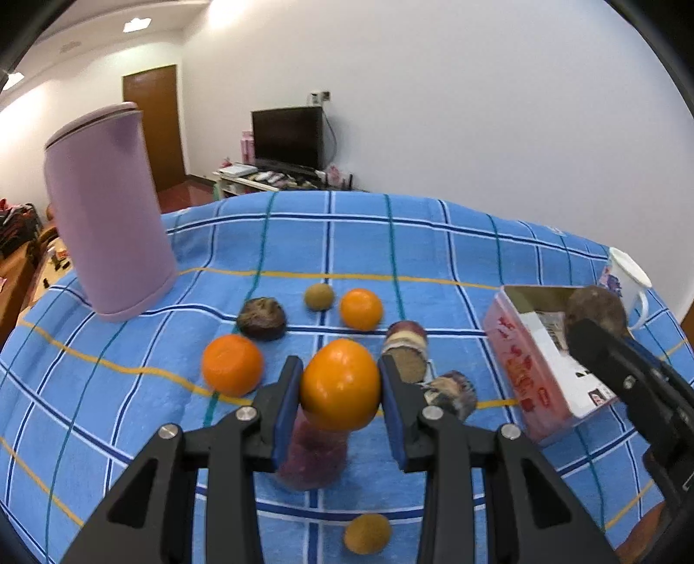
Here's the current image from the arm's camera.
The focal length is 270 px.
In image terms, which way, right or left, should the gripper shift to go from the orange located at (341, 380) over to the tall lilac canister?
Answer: left
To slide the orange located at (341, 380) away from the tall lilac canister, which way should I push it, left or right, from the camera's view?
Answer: right
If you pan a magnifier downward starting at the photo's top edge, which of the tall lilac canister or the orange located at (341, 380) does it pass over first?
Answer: the tall lilac canister
